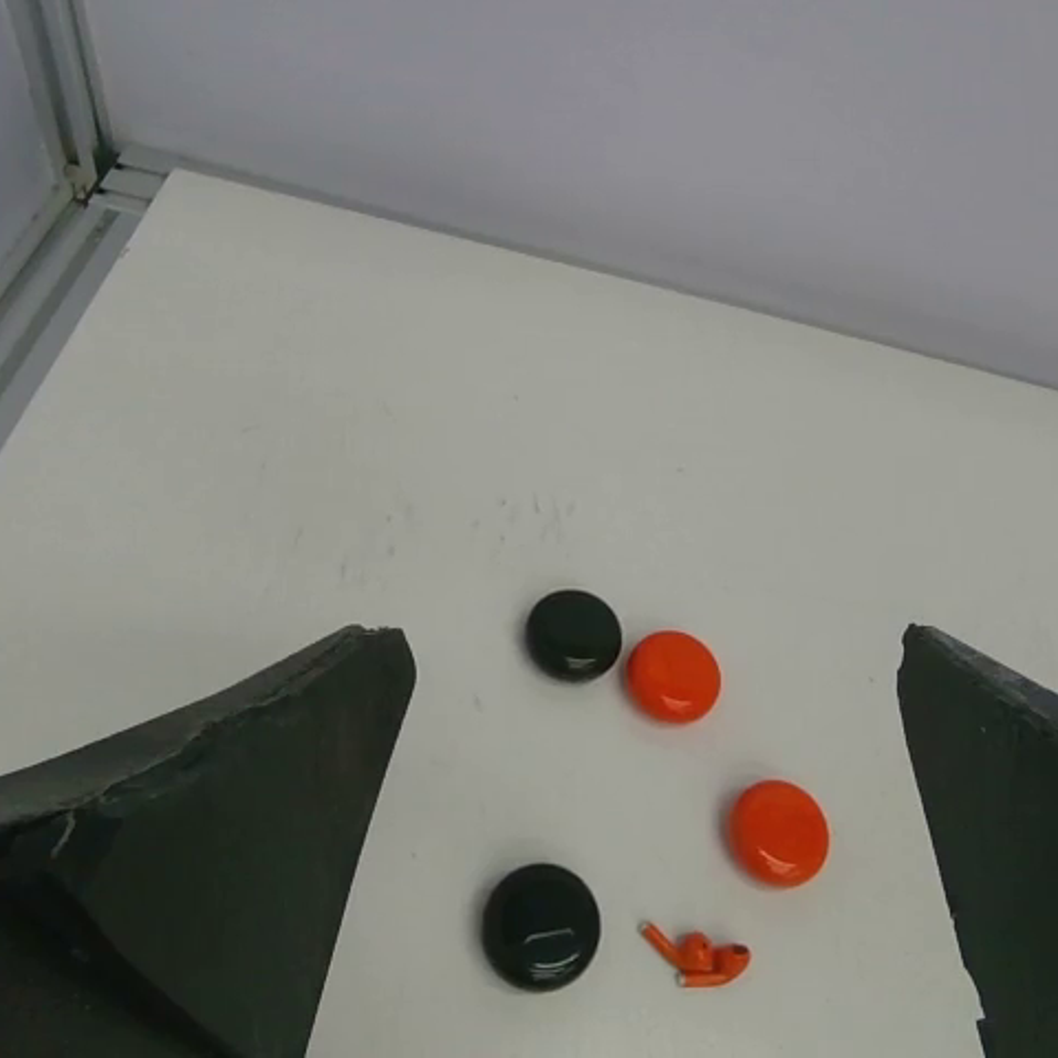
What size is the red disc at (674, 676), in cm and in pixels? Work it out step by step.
Real size ≈ 4.8 cm
Edge pixels: (627, 676), (719, 676)
Size in the image = 719 - 627 = 92 px
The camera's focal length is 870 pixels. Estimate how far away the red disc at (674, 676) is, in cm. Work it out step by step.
Depth = focal length * real size / size in the image = 870 * 4.8 / 92 = 45.4 cm
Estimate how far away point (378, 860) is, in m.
0.36
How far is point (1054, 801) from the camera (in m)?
0.09
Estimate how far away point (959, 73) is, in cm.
54.0
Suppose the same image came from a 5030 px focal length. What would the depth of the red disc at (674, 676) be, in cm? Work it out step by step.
Depth = focal length * real size / size in the image = 5030 * 4.8 / 92 = 262.4 cm
